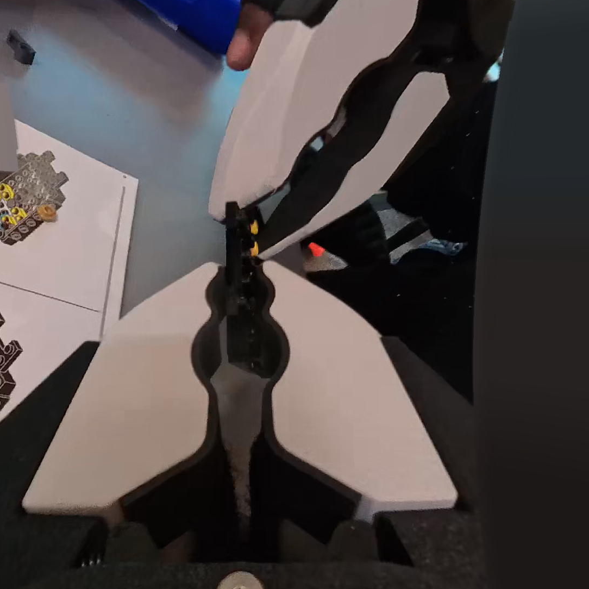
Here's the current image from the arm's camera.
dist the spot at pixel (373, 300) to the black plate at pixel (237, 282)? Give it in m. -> 0.242 metres.
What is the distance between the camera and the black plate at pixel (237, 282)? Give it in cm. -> 12.5 centimetres.
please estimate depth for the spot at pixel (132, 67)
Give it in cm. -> 29.9 centimetres.
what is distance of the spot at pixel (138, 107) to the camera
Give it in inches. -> 11.0 inches.
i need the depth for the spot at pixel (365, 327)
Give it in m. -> 0.102 metres.
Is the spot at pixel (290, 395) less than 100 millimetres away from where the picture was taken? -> Yes.
